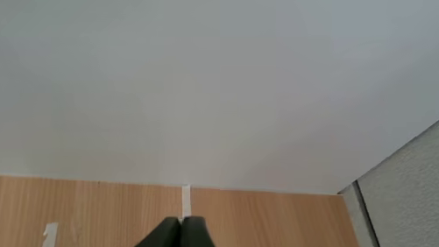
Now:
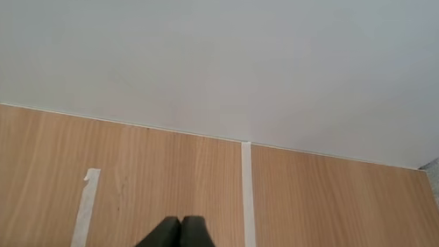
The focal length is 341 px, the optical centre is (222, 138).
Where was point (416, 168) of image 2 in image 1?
[335, 193]
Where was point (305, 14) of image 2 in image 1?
[211, 99]
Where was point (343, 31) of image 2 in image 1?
[244, 107]
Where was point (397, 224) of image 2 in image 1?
[317, 244]
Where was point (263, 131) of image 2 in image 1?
[198, 177]
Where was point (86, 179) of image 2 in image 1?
[45, 234]
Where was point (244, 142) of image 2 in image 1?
[184, 186]
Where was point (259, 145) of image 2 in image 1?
[198, 187]
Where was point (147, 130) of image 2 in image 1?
[98, 184]
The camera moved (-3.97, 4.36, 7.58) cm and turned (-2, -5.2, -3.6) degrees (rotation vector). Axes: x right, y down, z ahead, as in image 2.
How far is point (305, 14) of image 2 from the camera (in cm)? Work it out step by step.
Same point in image 1: (211, 99)
Lens distortion: small
With the camera's turn undone = (211, 99) rotated by (2, 5.2, 3.6) degrees = (245, 87)
Shift in y = 87 - 14 = 73 px
Pixels from centre = 87 - 138 = -51 px
Depth = (focal length × move down - pixels from centre × move ahead) / shift = (341 × 4.36 - (-51) × 7.58) / 73 = (1486.76 - (-386.58)) / 73 = 1873.34 / 73 = 25.7 cm
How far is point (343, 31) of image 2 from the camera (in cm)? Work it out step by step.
Same point in image 1: (244, 107)
Lens distortion: small
With the camera's turn undone = (244, 107) rotated by (2, 5.2, 3.6) degrees = (278, 97)
Shift in y = 97 - 31 = 66 px
Pixels from centre = 97 - 138 = -41 px
Depth = (focal length × move down - pixels from centre × move ahead) / shift = (341 × 4.36 - (-41) × 7.58) / 66 = (1486.76 - (-310.78)) / 66 = 1797.54 / 66 = 27.2 cm
